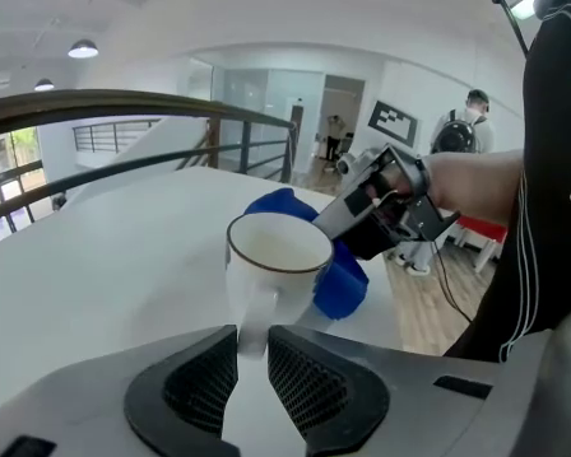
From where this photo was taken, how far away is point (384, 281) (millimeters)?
Roughly 287 millimeters.

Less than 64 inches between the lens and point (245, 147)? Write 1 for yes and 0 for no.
1

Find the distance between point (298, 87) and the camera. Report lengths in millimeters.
Roughly 3946 millimeters.

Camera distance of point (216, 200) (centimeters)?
Roughly 43.6 centimeters.

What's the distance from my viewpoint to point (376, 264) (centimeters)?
Roughly 32.5 centimeters.

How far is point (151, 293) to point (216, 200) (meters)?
Roughly 0.292 meters.

